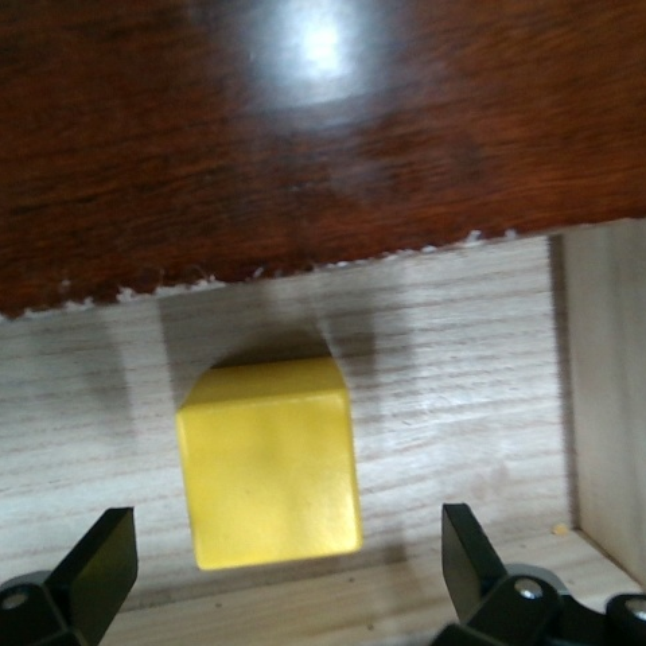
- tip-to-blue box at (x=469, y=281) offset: Can't see any blue box.
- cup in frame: No.
